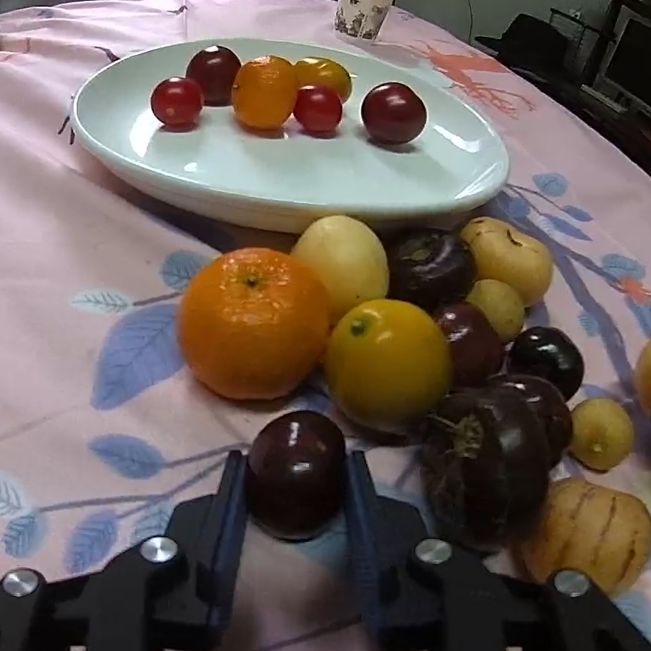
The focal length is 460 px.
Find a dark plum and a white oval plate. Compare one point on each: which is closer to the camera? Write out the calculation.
Dark plum: pixel (296, 474), depth ≈ 10.7 cm
White oval plate: pixel (219, 170), depth ≈ 22.2 cm
Compare the depths: 10.7 < 22.2
Answer: dark plum
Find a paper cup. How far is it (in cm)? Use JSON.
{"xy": [364, 8], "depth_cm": 43.1}
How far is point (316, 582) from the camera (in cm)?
11.0
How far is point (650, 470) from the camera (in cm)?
14.4
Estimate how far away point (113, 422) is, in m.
0.13
